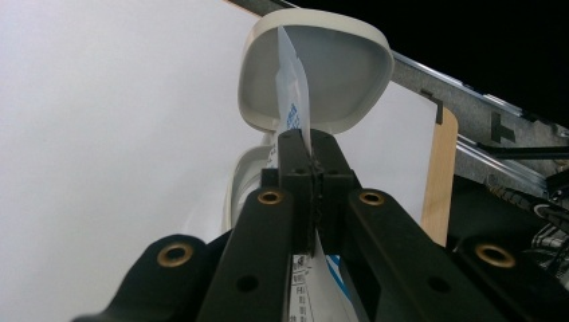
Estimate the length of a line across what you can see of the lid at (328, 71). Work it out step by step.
Real size ≈ 7.3 cm
Opposite edges: (242, 68), (391, 74)
Size in the image = √((391 − 242)² + (74 − 68)²) = 149 px
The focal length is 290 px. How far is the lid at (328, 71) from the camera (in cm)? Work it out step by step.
Depth = focal length × real size ÷ size in the image = 290 × 7.3 ÷ 149 = 14.2 cm
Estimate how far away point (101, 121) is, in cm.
27.1
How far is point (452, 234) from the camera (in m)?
0.342
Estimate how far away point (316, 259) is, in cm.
9.2
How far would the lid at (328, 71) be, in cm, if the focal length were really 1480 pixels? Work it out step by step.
Depth = focal length × real size ÷ size in the image = 1480 × 7.3 ÷ 149 = 72.5 cm
